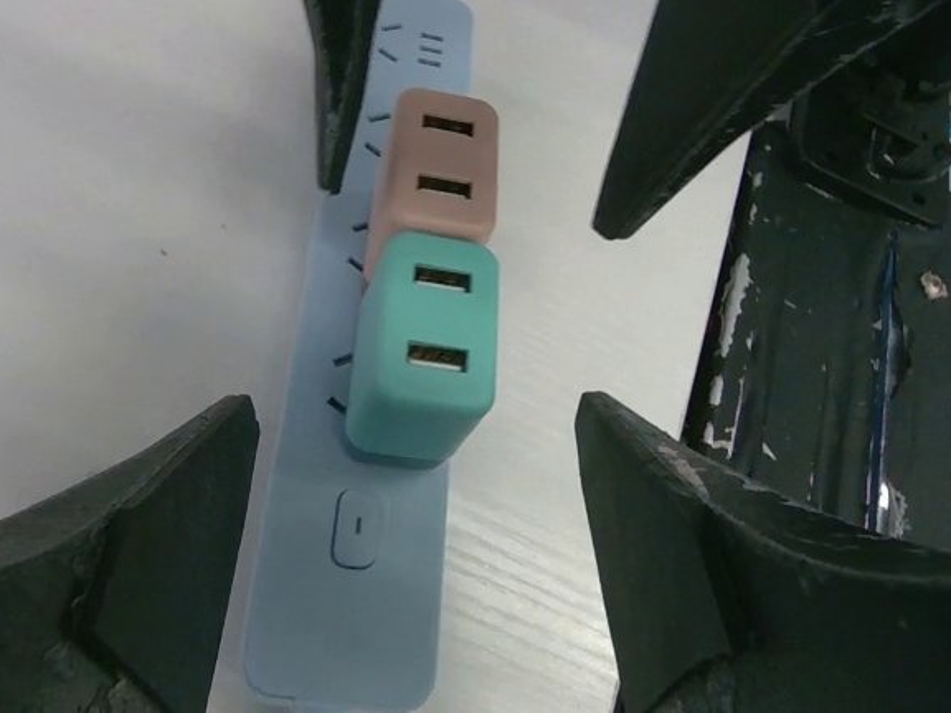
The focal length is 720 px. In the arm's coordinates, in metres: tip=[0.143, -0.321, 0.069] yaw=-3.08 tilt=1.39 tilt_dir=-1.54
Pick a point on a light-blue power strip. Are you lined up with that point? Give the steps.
Light-blue power strip: pixel (344, 623)
Where the gripper would land, going straight down: (416, 408)
Gap right in the picture ≈ -0.009 m
Gap up in the picture ≈ -0.038 m
Picture right, in the arm's axes = (cos(yaw), sin(yaw)) = (cos(-3.08), sin(-3.08)) = (-0.998, -0.062)
Picture up, in the arm's axes = (-sin(yaw), cos(yaw)) = (0.062, -0.998)
Move = gap right * picture right + gap up * picture up = -0.009 * (-0.998, -0.062) + (-0.038) * (0.062, -0.998) = (0.007, 0.038) m
Target = tip + move = (0.143, -0.321) + (0.007, 0.038) = (0.150, -0.283) m
Distance to move = sqrt(0.007^2 + 0.038^2) = 0.039 m
Lined up (within 0.02 m)? 0.039 >= 0.02, so no
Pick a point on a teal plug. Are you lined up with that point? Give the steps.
Teal plug: pixel (426, 329)
Where the gripper would land, going straight down: (416, 408)
Gap right in the picture ≈ 0.000 m
Gap up in the picture ≈ 0.011 m
Picture right, in the arm's axes = (cos(yaw), sin(yaw)) = (cos(-3.08), sin(-3.08)) = (-0.998, -0.062)
Picture up, in the arm's axes = (-sin(yaw), cos(yaw)) = (0.062, -0.998)
Move = gap right * picture right + gap up * picture up = 0.000 * (-0.998, -0.062) + 0.011 * (0.062, -0.998) = (0.001, -0.011) m
Target = tip + move = (0.143, -0.321) + (0.001, -0.011) = (0.144, -0.332) m
Distance to move = sqrt(0.001^2 + (-0.011)^2) = 0.011 m
Lined up (within 0.02 m)? 0.011 < 0.02, so yes
